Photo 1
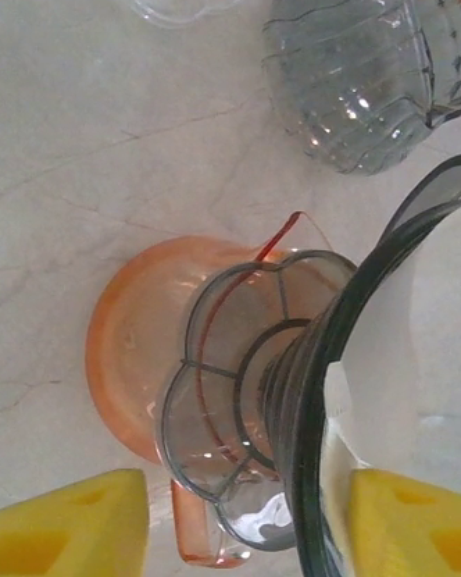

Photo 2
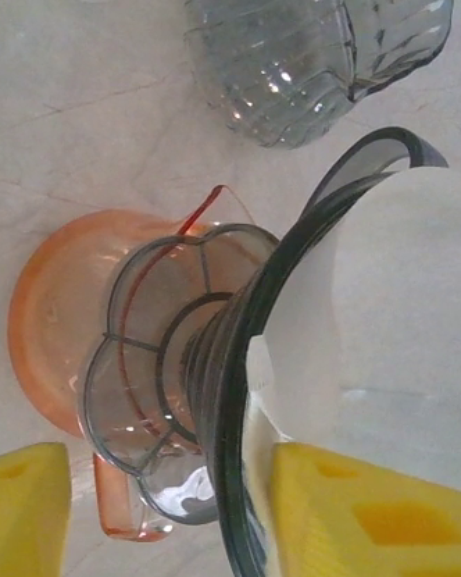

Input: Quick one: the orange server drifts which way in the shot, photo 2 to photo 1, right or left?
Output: right
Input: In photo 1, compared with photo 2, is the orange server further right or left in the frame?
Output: right
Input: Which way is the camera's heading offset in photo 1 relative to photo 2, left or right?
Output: left
